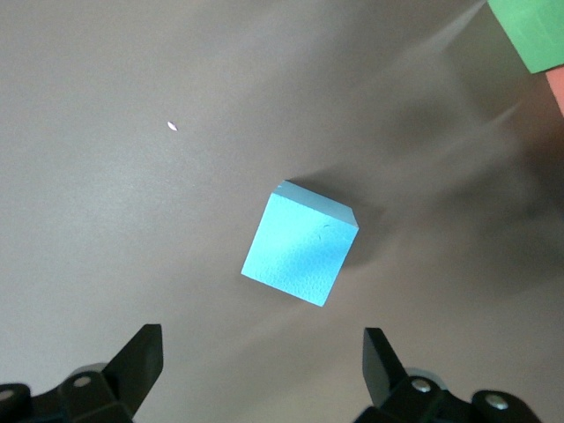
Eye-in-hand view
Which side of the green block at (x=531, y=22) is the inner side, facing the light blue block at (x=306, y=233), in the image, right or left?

Left

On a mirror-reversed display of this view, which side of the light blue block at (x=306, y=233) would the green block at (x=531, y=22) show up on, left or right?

Left

